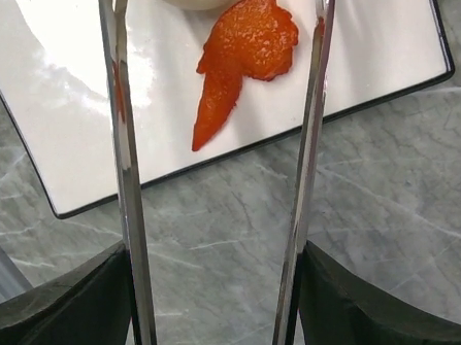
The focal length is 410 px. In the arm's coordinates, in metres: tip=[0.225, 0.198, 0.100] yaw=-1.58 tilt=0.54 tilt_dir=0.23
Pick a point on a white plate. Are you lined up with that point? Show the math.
White plate: pixel (26, 6)
Where the gripper would land: (243, 175)
Offset right in the image ≈ -0.110 m
Offset up in the image ≈ 0.089 m
Image right, in the arm's axes = (cos(yaw), sin(yaw)) = (cos(-1.58), sin(-1.58)) = (-0.009, -1.000)
Image up, in the arm's axes = (-sin(yaw), cos(yaw)) = (1.000, -0.009)
Move = offset right · image right + offset up · image up = -0.110 · (-0.009, -1.000) + 0.089 · (1.000, -0.009) = (0.090, 0.109) m
Target = tip + move = (0.225, 0.198) + (0.090, 0.109) = (0.315, 0.307) m
Length of the move = √(0.090² + 0.109²) = 0.141 m
Lined up (within 0.02 m)? 0.141 ≥ 0.02, so no
